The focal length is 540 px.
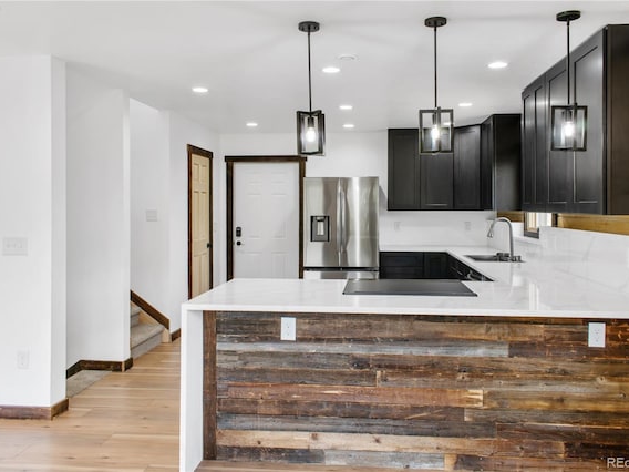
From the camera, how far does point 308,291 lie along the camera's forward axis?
9.50 ft

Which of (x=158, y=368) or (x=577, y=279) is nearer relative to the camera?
(x=577, y=279)

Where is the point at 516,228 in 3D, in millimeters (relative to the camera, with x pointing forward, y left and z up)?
(5183, -1968, 70)

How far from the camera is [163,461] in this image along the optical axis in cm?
280

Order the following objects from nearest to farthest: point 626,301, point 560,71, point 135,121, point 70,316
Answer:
point 626,301 < point 560,71 < point 70,316 < point 135,121

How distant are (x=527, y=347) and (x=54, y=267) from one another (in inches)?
112

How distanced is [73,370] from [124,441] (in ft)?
5.28

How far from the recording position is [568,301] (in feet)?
8.33

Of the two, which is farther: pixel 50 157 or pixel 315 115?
pixel 50 157

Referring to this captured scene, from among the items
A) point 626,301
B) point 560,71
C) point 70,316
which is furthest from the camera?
point 70,316

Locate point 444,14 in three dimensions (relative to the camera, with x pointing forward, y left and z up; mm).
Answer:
(2680, -654, 1109)

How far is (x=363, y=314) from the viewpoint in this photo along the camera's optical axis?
102 inches

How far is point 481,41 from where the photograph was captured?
308cm

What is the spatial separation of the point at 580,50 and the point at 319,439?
8.00 feet

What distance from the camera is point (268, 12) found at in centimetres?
267

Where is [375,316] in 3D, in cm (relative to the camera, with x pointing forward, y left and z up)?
(261, -30, -39)

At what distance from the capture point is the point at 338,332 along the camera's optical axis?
2633mm

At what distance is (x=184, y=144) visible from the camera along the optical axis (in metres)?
5.66

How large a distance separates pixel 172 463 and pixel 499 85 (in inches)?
136

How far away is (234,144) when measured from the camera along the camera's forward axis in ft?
22.4

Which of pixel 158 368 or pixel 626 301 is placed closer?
pixel 626 301

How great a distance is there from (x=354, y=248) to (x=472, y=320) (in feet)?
10.5

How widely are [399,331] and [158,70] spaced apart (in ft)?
8.19
